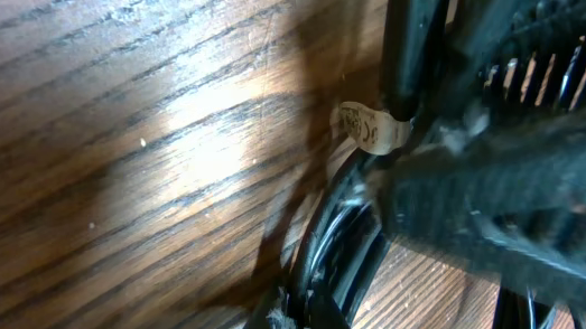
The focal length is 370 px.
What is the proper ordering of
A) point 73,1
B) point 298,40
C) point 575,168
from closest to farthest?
point 575,168
point 73,1
point 298,40

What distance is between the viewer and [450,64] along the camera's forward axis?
7.2 cm

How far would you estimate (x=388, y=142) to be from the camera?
0.082 meters

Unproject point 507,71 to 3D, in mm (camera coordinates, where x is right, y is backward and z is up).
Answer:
(47, -79, 21)

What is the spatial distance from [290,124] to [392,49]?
33mm

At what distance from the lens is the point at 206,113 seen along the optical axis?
0.083 meters

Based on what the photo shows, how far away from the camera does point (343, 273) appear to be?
0.329ft

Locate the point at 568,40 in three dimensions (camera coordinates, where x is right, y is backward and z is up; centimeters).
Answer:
(5.9, -7.5, 2.6)

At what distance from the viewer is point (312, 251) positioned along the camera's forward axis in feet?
0.301

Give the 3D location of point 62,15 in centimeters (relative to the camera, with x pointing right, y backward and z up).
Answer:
(-4.2, -6.7, 2.7)

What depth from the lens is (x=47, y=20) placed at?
6.6 centimetres

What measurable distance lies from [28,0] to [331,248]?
8.2 cm

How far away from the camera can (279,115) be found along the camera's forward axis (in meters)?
0.093

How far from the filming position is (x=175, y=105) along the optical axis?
7.9 cm

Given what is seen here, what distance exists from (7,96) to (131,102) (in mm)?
20

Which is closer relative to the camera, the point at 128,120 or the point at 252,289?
the point at 128,120

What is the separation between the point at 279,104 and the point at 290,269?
45mm

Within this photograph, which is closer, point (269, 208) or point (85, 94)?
point (85, 94)

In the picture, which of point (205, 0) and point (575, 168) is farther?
point (205, 0)

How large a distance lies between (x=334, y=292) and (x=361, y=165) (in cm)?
3.7

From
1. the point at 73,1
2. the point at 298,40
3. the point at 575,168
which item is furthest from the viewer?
the point at 298,40

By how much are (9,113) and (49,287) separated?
0.034 metres

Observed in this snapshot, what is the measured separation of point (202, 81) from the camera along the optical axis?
0.268ft
